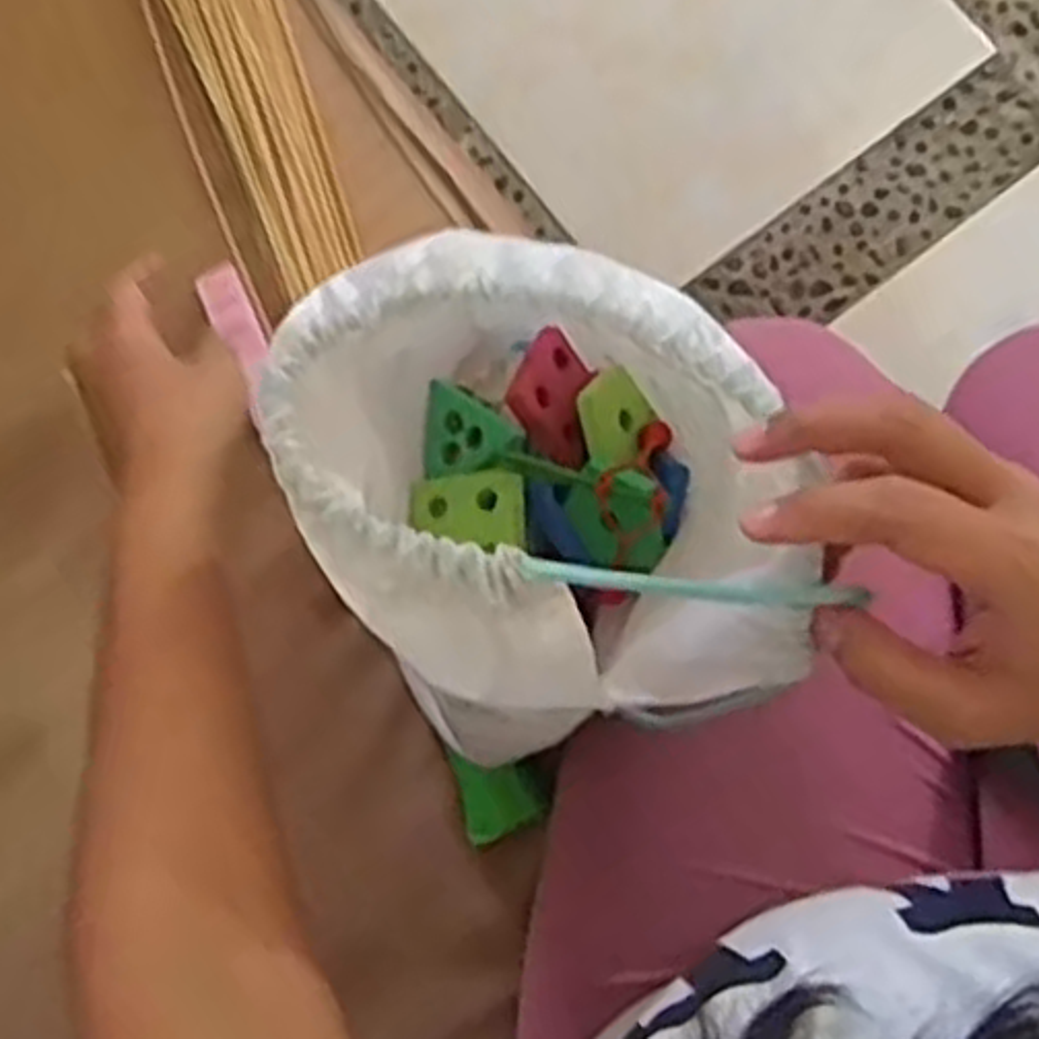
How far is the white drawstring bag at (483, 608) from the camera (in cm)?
49.7
